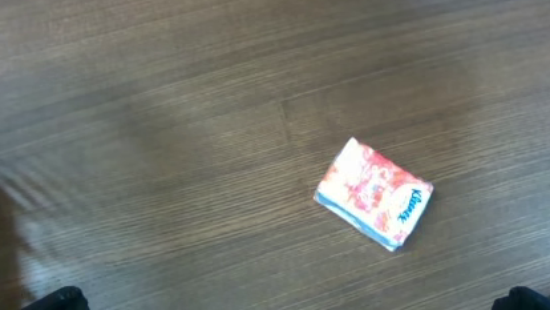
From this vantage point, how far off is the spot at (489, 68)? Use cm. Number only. 38.2
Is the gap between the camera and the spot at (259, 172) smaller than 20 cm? No
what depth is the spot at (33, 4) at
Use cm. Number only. 39.7
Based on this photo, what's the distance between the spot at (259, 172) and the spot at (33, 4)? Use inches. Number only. 10.2
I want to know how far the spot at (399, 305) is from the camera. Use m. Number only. 0.309
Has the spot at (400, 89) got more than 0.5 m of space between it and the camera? No
